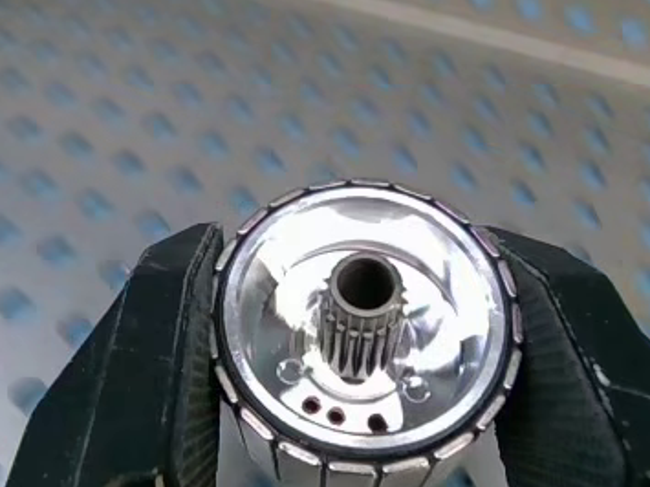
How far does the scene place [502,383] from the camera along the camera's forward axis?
8.2 cm

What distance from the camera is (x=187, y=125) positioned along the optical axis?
0.615ft

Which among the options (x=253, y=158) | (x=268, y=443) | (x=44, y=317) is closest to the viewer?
(x=268, y=443)

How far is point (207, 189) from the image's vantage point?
17.4 cm

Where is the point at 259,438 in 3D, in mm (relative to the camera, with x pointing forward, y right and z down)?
(81, -7, 21)

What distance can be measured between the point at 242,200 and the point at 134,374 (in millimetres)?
108

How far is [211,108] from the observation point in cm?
19.2

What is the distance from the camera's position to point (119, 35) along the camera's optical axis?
0.209m

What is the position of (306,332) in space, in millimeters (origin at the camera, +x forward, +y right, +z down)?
(87, -2, 10)

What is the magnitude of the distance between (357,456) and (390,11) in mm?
175

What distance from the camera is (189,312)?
7.6 centimetres

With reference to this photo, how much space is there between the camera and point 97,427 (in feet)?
0.205

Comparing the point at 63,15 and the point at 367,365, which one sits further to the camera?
the point at 63,15

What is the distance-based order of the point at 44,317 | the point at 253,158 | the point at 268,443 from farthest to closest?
the point at 253,158 → the point at 44,317 → the point at 268,443

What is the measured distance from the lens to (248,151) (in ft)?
0.603

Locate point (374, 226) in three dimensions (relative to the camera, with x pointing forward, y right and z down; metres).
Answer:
(0.092, 0.006, -0.002)

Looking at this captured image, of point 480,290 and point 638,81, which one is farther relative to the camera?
point 638,81

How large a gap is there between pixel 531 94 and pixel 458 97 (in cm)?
2.2

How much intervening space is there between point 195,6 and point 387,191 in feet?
0.504

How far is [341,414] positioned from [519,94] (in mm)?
151

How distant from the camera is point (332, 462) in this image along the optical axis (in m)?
0.079

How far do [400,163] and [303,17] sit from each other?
0.068 metres
